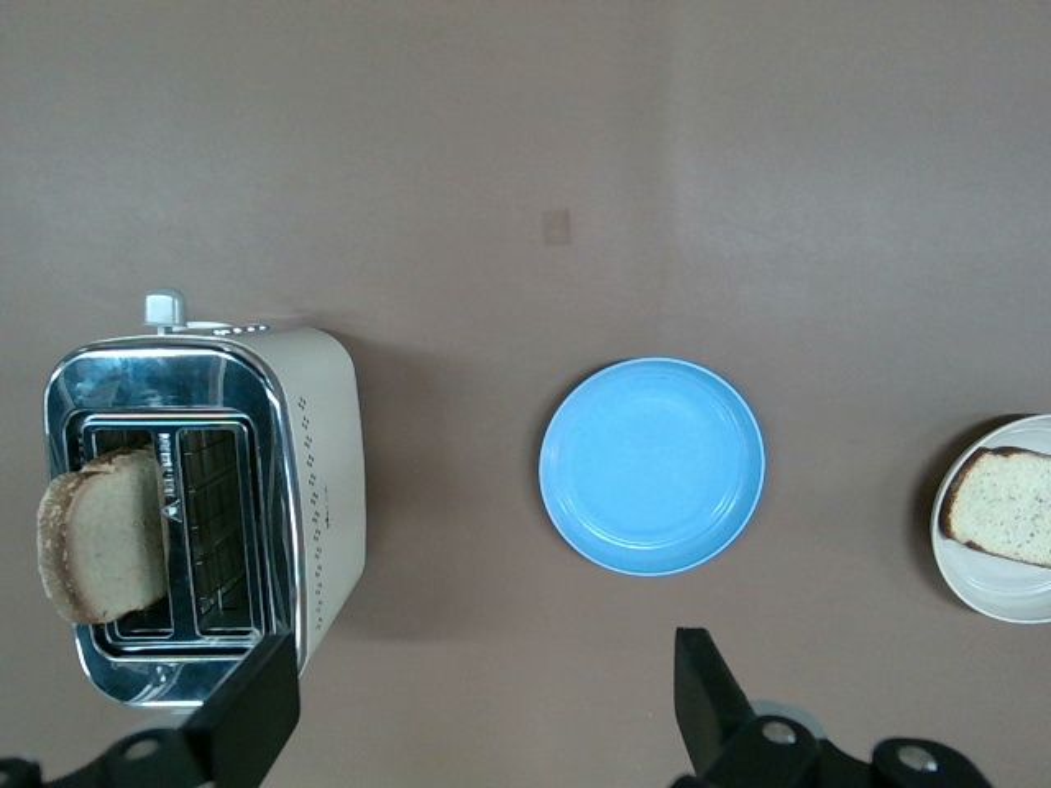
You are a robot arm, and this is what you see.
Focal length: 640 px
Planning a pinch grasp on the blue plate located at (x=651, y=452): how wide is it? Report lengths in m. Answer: 0.198 m wide.
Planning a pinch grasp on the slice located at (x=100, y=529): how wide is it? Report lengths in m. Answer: 0.072 m wide.
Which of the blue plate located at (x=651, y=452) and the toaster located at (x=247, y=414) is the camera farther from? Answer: That would be the blue plate.
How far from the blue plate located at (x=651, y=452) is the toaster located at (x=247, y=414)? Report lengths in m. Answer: About 0.341 m, straight-line.
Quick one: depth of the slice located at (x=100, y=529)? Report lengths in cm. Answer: Around 37.5 cm.
